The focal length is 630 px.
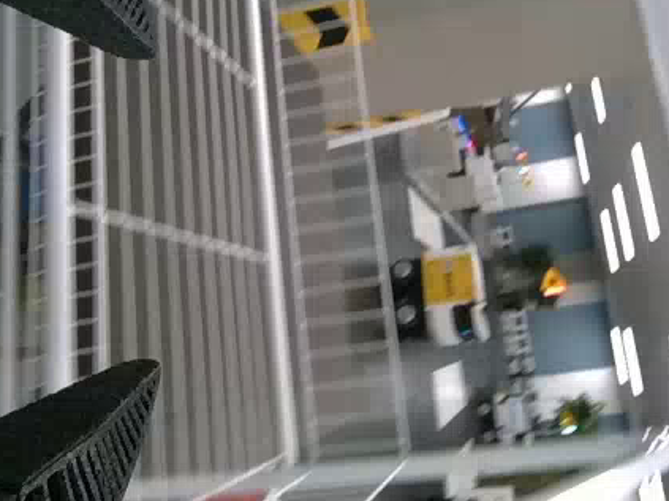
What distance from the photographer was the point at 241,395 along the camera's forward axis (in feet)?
1.555

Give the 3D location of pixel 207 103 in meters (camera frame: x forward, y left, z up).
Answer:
(0.487, 0.097, 0.114)

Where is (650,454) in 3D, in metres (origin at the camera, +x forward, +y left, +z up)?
(0.392, -0.205, -0.133)

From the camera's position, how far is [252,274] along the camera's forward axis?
0.524m

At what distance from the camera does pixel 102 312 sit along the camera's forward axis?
34.0 centimetres

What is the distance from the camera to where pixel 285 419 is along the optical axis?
0.524 meters

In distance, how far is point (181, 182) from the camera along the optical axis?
435 mm

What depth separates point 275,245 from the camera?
0.550m

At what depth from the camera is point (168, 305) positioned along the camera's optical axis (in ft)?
1.312

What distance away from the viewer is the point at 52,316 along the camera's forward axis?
0.310 meters

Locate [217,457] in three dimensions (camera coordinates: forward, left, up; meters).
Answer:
(0.432, 0.076, -0.136)

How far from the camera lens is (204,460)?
16.40 inches

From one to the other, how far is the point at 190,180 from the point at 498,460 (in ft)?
1.020

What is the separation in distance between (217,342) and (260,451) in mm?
101

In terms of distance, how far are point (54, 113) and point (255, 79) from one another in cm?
26.9
